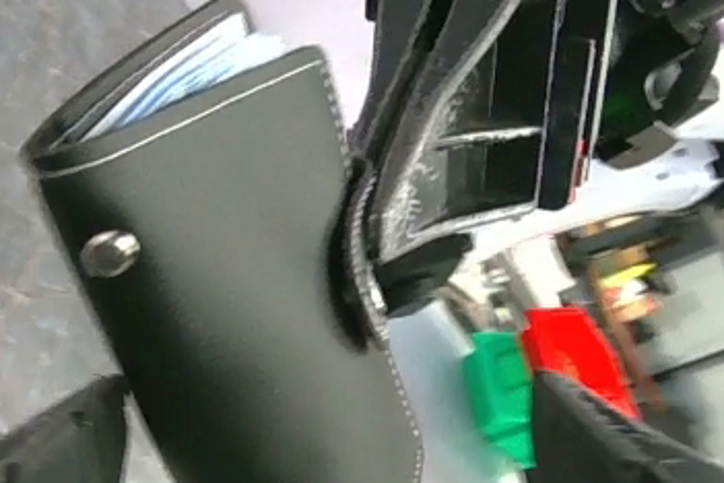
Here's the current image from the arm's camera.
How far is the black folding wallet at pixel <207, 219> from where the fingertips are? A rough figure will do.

around 4 cm

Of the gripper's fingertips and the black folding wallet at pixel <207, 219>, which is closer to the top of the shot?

the black folding wallet at pixel <207, 219>

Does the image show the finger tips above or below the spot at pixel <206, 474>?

above

